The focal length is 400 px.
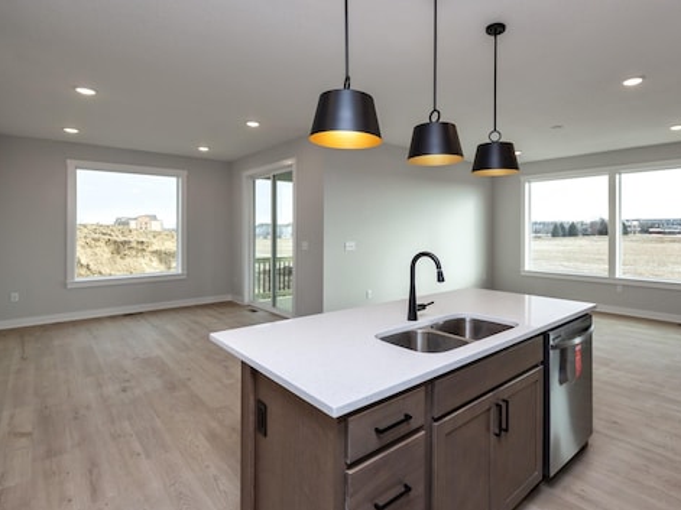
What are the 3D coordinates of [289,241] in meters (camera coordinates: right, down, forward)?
(-0.73, -0.20, 6.20)

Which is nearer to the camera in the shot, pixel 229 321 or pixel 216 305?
pixel 229 321

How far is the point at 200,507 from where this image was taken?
2.04 meters

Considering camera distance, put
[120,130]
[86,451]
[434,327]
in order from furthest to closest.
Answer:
1. [120,130]
2. [86,451]
3. [434,327]

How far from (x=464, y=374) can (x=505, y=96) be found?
3059 mm

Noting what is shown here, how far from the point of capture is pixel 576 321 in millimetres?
2122

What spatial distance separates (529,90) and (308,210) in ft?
10.0

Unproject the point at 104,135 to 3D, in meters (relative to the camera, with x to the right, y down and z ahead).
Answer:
(-3.06, -1.59, 5.64)

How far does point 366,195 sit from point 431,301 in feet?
10.5

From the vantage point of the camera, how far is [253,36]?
269 cm

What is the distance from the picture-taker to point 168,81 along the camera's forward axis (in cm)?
358

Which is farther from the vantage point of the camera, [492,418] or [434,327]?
[434,327]

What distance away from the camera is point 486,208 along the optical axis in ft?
23.9

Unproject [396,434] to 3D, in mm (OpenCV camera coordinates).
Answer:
(188, 575, 1266)

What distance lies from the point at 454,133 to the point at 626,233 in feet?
16.9

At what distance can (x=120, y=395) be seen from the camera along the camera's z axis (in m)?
3.45

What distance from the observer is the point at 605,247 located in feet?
19.2

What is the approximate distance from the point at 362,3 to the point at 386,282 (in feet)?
13.2

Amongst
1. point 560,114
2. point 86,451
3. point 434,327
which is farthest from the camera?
point 560,114

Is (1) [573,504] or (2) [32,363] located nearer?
(1) [573,504]

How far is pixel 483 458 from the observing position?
155 cm

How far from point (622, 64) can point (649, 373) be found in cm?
272

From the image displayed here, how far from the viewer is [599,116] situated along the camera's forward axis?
4.06 metres
